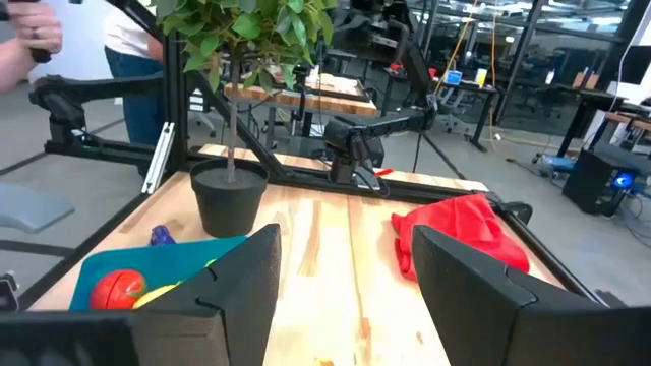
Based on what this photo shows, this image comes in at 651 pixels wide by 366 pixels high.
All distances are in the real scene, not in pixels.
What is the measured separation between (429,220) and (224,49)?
453mm

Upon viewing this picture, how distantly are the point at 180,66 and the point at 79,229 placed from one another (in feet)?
5.482

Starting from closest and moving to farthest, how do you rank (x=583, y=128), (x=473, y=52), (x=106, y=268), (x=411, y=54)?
(x=106, y=268) < (x=411, y=54) < (x=583, y=128) < (x=473, y=52)

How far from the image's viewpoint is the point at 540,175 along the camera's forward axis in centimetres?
364.9

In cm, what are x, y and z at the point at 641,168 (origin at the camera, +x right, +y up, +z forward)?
(266.3, 11.0, 274.8)

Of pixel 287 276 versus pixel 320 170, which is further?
pixel 320 170

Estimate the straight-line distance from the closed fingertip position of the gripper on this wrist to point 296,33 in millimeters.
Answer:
321

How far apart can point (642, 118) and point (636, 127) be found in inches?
5.22

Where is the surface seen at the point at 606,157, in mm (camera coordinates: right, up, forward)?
(2526, 217, 2921)

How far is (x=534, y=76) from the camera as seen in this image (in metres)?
4.277

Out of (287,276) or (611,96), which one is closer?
(287,276)

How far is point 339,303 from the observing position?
435mm

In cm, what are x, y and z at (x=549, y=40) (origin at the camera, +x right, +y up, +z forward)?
(283.5, 176.4, 410.0)

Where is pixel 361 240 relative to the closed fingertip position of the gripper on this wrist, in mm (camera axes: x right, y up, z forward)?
(57, -83, 467)

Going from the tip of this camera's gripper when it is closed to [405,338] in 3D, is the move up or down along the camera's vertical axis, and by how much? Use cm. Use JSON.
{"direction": "down", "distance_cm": 17.0}

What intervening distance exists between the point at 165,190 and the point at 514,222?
2.335 ft

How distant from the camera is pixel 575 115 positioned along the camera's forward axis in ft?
12.235

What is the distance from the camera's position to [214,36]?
0.361 metres

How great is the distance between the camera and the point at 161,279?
39.9 cm

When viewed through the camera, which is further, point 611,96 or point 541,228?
point 611,96

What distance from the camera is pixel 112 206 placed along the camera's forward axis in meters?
2.046

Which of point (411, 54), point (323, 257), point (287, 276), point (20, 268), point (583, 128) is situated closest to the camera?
point (287, 276)

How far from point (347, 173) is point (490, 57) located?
14.146 feet

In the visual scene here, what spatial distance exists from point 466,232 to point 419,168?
2.832 meters

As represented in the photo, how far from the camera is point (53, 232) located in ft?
5.761

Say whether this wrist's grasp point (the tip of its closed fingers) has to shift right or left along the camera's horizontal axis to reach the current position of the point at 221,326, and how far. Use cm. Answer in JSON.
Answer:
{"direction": "left", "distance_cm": 2.8}

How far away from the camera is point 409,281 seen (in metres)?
0.495
